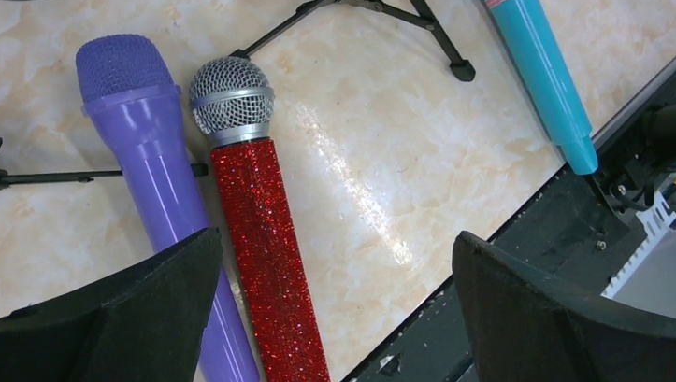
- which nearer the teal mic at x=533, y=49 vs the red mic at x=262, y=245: red mic
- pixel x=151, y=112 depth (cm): 19.9
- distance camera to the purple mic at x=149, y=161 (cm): 20.5
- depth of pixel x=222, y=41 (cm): 26.9
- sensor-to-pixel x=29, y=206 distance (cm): 22.9
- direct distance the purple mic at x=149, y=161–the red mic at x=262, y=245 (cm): 7.8
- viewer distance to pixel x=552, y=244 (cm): 35.8
